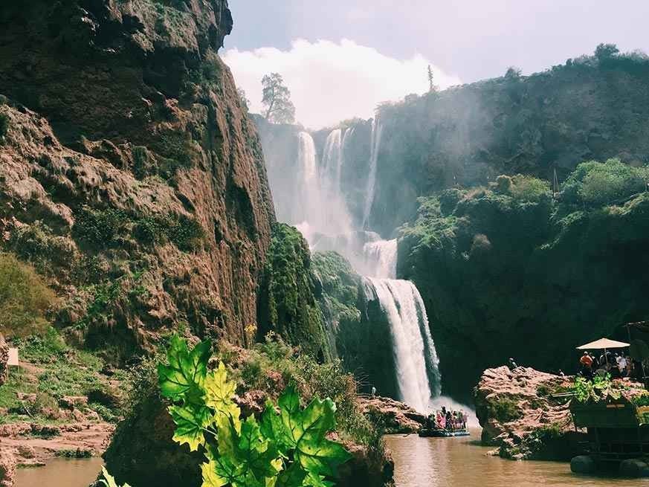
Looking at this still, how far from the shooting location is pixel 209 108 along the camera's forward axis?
110 ft

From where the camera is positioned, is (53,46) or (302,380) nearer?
(302,380)

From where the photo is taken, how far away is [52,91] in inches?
1078

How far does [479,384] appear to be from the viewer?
25.7 m

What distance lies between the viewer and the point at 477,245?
48.7m

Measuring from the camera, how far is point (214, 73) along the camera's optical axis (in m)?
35.5

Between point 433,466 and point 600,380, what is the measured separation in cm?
542

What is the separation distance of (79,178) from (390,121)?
4838cm

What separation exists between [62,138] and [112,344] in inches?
396

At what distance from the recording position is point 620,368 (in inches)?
880

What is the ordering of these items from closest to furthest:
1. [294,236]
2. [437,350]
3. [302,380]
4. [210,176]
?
1. [302,380]
2. [210,176]
3. [294,236]
4. [437,350]

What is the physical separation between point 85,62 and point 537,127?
4275cm

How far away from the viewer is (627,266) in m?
43.3

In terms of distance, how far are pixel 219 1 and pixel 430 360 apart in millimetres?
29213

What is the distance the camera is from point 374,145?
69000 millimetres

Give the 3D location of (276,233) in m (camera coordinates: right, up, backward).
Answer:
(-3.31, 0.71, -40.75)

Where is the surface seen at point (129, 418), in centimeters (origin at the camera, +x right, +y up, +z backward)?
(-397, -358, -1212)

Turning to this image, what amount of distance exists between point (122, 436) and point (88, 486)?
1082 millimetres

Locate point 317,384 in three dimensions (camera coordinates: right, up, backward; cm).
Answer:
(-18, -335, -1416)

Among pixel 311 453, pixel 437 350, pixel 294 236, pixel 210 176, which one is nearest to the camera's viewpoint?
pixel 311 453

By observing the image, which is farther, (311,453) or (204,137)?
(204,137)

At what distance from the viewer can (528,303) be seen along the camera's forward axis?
46.3 metres

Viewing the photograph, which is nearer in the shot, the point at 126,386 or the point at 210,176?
the point at 126,386
